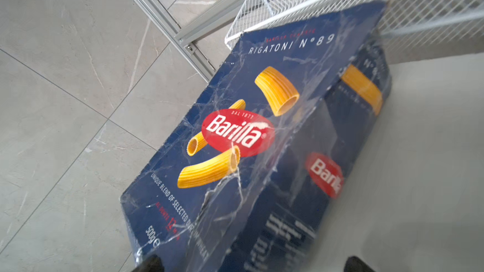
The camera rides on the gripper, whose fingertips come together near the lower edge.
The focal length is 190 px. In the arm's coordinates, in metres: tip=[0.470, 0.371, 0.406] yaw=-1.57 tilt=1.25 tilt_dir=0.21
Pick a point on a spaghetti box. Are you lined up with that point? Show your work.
Spaghetti box: at (228, 198)
Where the gripper would land if it went straight down: (252, 263)
Error right in the picture ≈ -0.003 m
Error up in the picture ≈ 0.026 m
Picture right, in the arm's axes = (cos(yaw), sin(yaw)) = (cos(-1.57), sin(-1.57)) = (0.001, -1.000)
Picture up, in the arm's axes = (-sin(yaw), cos(yaw)) = (1.000, 0.001)
Move = error right · picture right + error up · picture up = -0.003 · (0.001, -1.000) + 0.026 · (1.000, 0.001) = (0.026, 0.003) m
Goal = tip + move = (0.470, 0.371) + (0.026, 0.003) = (0.496, 0.374) m
Distance to move = √(0.026² + 0.003²) = 0.026 m
Lined up (within 0.02 m)? 0.026 ≥ 0.02, so no
